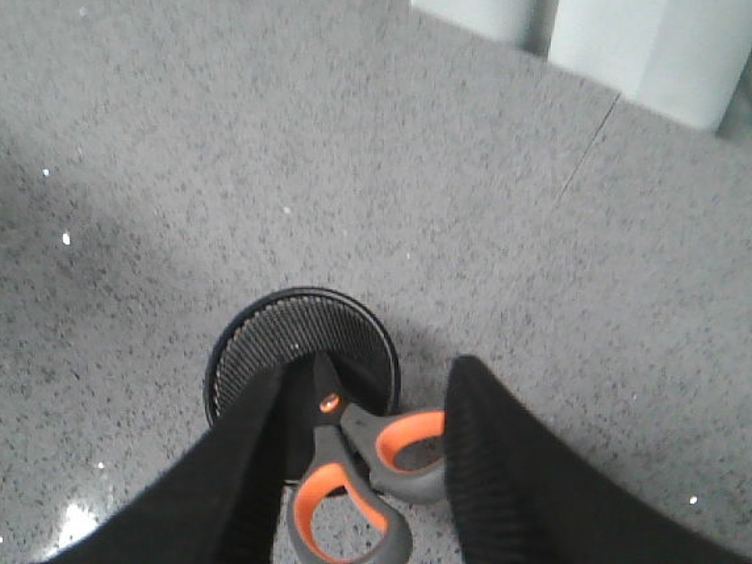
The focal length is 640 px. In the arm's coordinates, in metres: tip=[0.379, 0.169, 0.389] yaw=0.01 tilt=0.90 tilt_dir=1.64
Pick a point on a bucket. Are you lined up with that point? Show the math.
Bucket: pixel (246, 360)
Spot straight below the gripper: (399, 504)
Error right in the image ≈ -0.073 m
Error up in the image ≈ 0.078 m
Image right, in the arm's axes = (cos(yaw), sin(yaw)) = (cos(0.01), sin(0.01)) = (1.000, 0.010)
Image up, in the arm's axes = (-sin(yaw), cos(yaw)) = (-0.010, 1.000)
Move = error right · image right + error up · image up = -0.073 · (1.000, 0.010) + 0.078 · (-0.010, 1.000) = (-0.074, 0.077) m
Target = tip + move = (0.379, 0.169) + (-0.074, 0.077) = (0.305, 0.246) m
Length of the move = √((-0.074)² + 0.077²) = 0.107 m
Lined up (within 0.02 m)? 0.107 ≥ 0.02, so no
